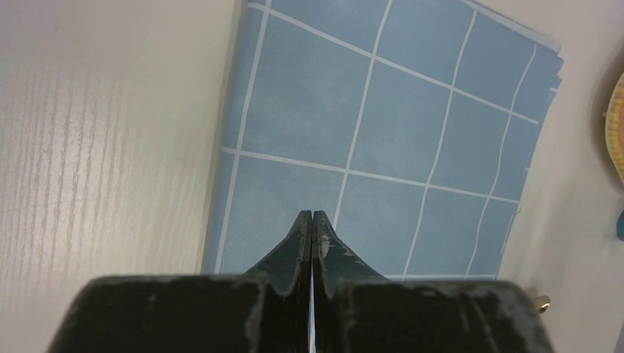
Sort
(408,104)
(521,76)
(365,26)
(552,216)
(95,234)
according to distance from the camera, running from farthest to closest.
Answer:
(552,216), (521,76), (408,104), (365,26), (95,234)

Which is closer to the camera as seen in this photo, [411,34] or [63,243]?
[63,243]

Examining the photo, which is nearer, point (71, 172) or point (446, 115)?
point (71, 172)

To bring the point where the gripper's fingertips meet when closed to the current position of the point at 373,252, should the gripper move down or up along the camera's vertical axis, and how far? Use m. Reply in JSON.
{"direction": "down", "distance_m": 0.042}

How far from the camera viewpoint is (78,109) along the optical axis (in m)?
0.16

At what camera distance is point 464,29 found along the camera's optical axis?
256mm

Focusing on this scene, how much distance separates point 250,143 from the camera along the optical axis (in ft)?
0.65

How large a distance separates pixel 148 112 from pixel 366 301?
0.18 meters

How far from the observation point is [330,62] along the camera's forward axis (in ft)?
0.69

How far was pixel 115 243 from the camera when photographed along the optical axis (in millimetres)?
177

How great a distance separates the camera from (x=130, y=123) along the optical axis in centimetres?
16.9

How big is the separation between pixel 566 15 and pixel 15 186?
17.78 inches

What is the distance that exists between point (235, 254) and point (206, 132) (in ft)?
0.27

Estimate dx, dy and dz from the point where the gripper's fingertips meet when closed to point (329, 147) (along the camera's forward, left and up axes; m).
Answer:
(0.074, -0.010, 0.040)

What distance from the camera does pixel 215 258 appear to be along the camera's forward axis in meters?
0.20

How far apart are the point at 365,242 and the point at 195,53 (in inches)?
7.00

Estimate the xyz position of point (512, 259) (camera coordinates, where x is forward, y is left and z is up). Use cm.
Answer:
(34.5, -21.4, -9.0)

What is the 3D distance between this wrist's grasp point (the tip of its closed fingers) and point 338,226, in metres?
0.09

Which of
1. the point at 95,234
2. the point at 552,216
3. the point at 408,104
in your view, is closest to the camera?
the point at 95,234

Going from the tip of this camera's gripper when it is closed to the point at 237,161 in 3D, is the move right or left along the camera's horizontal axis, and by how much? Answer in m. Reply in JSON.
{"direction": "left", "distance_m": 0.048}

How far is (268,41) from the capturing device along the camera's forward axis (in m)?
0.19

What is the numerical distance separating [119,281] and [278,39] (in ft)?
0.61

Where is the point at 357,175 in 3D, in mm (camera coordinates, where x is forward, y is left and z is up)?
(237, -30, 2)

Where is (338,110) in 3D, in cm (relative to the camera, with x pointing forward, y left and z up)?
(22.1, -1.4, 4.6)

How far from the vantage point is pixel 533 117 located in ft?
1.03

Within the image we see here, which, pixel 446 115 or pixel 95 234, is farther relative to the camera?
pixel 446 115
